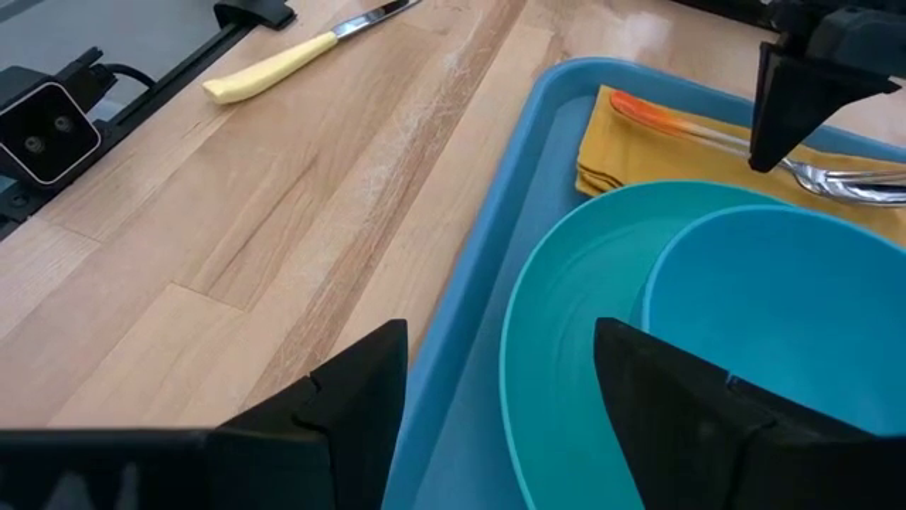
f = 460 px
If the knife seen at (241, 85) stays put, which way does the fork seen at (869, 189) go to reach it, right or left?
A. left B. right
A.
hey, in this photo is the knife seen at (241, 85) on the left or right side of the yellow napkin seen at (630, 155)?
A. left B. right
A.
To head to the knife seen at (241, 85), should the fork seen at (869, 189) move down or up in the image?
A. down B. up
B.
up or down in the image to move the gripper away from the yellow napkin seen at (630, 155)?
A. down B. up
A.
